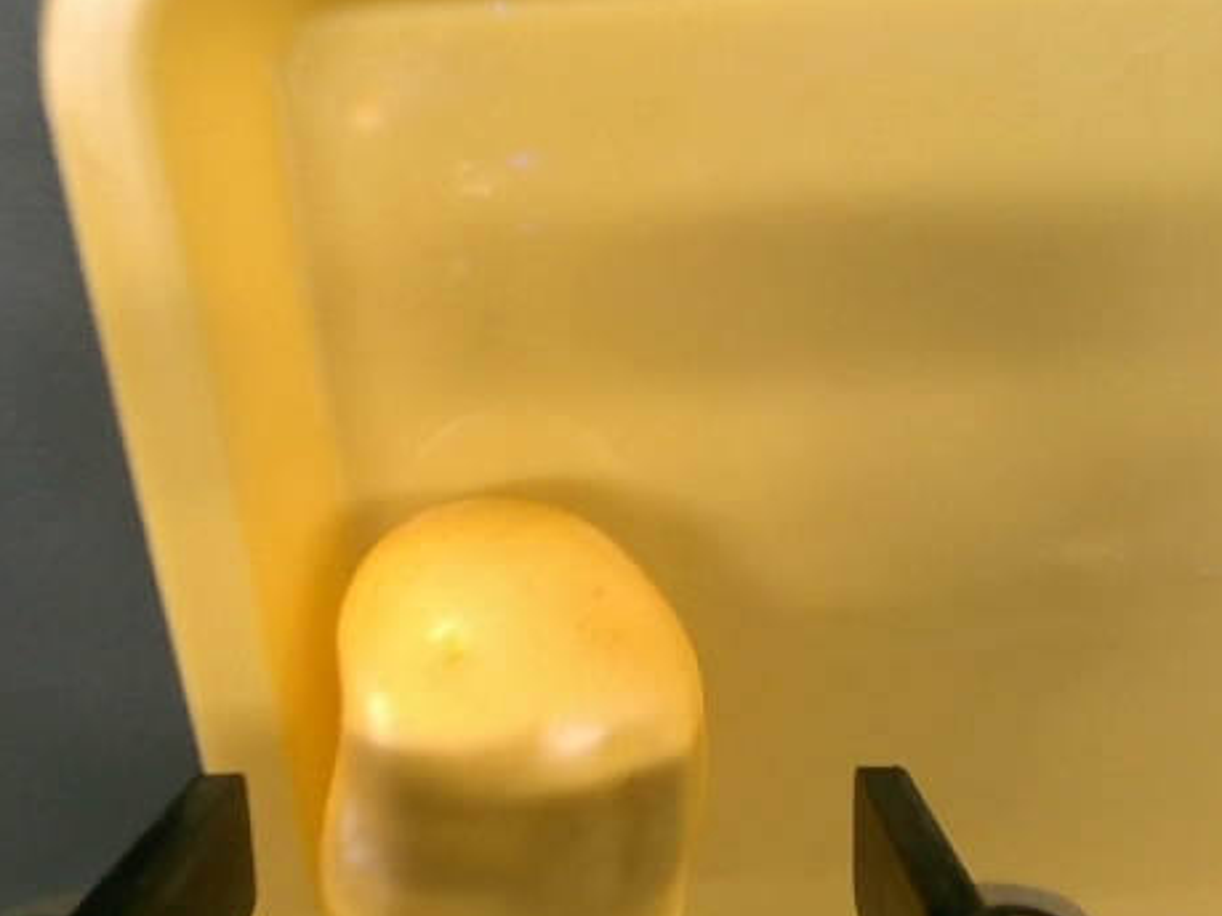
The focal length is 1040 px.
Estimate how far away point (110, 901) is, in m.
0.116
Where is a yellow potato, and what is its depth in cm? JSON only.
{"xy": [520, 701], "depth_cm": 15.6}
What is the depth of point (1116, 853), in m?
0.230
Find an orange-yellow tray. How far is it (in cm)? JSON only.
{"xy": [161, 331], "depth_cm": 15.6}
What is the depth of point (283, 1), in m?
0.160
